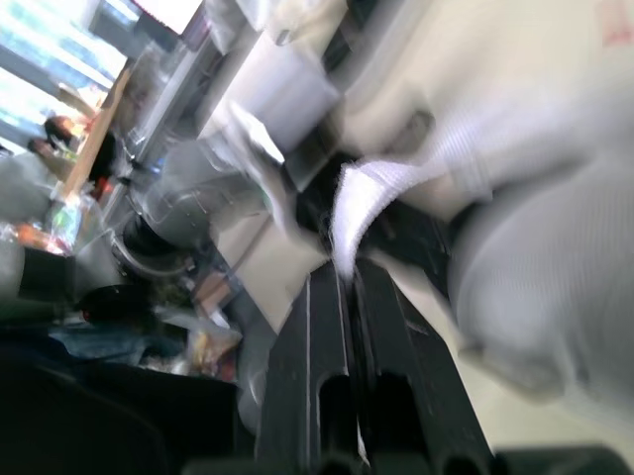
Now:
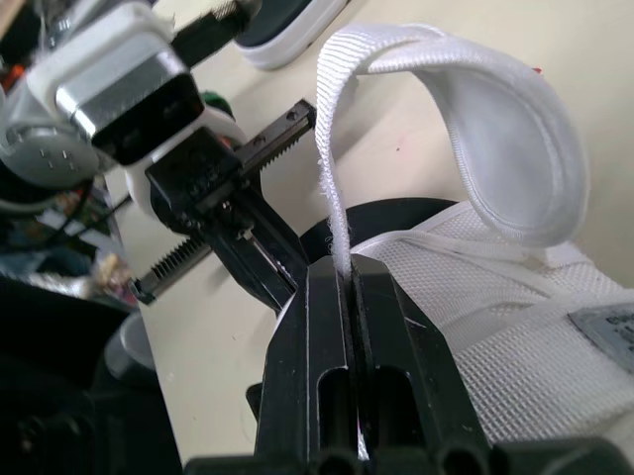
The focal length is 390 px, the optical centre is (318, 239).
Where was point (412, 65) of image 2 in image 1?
moved
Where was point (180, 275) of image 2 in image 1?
hidden
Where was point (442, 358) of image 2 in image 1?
on the gripper
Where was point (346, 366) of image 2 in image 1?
on the gripper
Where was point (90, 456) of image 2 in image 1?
out of view
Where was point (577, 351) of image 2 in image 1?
out of view
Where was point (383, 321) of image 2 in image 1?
on the gripper
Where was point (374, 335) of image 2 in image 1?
on the gripper
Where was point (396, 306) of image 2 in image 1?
on the gripper
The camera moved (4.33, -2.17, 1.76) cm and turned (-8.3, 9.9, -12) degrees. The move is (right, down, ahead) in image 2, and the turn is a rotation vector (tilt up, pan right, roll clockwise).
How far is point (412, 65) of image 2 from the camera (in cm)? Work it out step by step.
Match in image 1: it moved, so can't triangulate
Depth ~ 7.0 cm
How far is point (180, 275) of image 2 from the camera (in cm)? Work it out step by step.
Match in image 1: hidden, so can't triangulate
Depth ~ 18.5 cm
